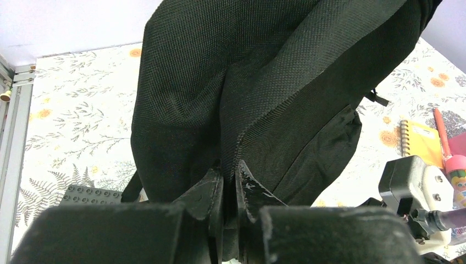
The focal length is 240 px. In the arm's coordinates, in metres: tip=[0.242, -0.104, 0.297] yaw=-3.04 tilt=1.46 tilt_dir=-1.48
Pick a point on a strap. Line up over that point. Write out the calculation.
Strap: pixel (130, 195)
Going straight down, the gripper lands at: (230, 164)
Offset right in the image ≈ -0.158 m
Offset up in the image ≈ 0.070 m, ignoring height (the point only appears below the landing spot because of the viewpoint)
Image right, in the arm's axes = (cos(yaw), sin(yaw)) = (cos(-3.04), sin(-3.04)) = (-0.995, -0.101)
Image up, in the arm's axes = (-sin(yaw), cos(yaw)) = (0.101, -0.995)
Move = offset right * image right + offset up * image up = -0.158 * (-0.995, -0.101) + 0.070 * (0.101, -0.995) = (0.164, -0.054) m
Goal = tip + move = (0.242, -0.104) + (0.164, -0.054) = (0.406, -0.158) m
Length of the move = sqrt(0.164^2 + (-0.054)^2) = 0.173 m
Lined up before moving (within 0.02 m)? 0.173 >= 0.02, so no
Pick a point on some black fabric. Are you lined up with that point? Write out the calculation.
Black fabric: pixel (261, 71)
Going straight down, the gripper lands at: (230, 164)
Offset right in the image ≈ 0.011 m
Offset up in the image ≈ 0.022 m
Image right, in the arm's axes = (cos(yaw), sin(yaw)) = (cos(-3.04), sin(-3.04)) = (-0.995, -0.101)
Image up, in the arm's axes = (-sin(yaw), cos(yaw)) = (0.101, -0.995)
Move = offset right * image right + offset up * image up = 0.011 * (-0.995, -0.101) + 0.022 * (0.101, -0.995) = (-0.009, -0.023) m
Goal = tip + move = (0.242, -0.104) + (-0.009, -0.023) = (0.233, -0.127) m
Length of the move = sqrt((-0.009)^2 + (-0.023)^2) = 0.025 m
Lined up (within 0.02 m)? 0.025 >= 0.02, so no
